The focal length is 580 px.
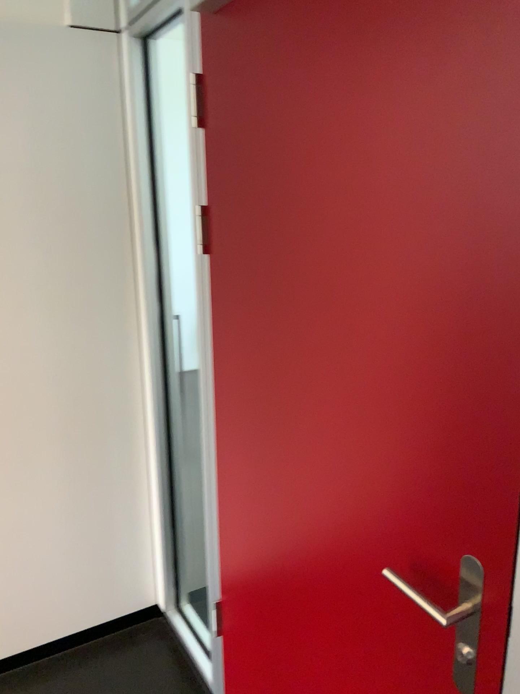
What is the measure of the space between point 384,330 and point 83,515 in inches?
62.1

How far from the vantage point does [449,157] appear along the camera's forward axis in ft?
2.53

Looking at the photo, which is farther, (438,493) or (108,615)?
(108,615)

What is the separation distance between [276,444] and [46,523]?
1.14 meters

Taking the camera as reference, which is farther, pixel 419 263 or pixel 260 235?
pixel 260 235

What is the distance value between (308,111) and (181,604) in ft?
6.26

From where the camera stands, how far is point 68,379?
196 centimetres

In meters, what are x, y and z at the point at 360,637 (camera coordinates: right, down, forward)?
(0.19, 0.56, 1.09)

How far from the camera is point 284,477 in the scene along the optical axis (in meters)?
1.29

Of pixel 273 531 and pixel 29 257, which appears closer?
pixel 273 531

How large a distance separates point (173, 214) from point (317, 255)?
38.1 inches

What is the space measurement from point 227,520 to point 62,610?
940 mm

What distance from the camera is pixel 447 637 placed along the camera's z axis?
0.91 metres

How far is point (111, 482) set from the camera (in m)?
2.12

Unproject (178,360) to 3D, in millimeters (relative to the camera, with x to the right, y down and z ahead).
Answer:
(-283, 75, 2043)

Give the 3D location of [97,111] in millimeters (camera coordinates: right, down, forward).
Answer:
(-513, -725, 1839)

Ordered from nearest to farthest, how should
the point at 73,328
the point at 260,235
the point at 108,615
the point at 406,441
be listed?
1. the point at 406,441
2. the point at 260,235
3. the point at 73,328
4. the point at 108,615

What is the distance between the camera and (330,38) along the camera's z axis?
973 millimetres

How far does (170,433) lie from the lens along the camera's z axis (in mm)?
2107

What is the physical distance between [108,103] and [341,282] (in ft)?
4.10

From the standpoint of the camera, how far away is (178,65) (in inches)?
69.0

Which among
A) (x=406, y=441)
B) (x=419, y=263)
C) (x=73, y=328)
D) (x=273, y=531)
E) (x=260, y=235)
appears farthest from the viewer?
(x=73, y=328)

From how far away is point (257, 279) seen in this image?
126cm
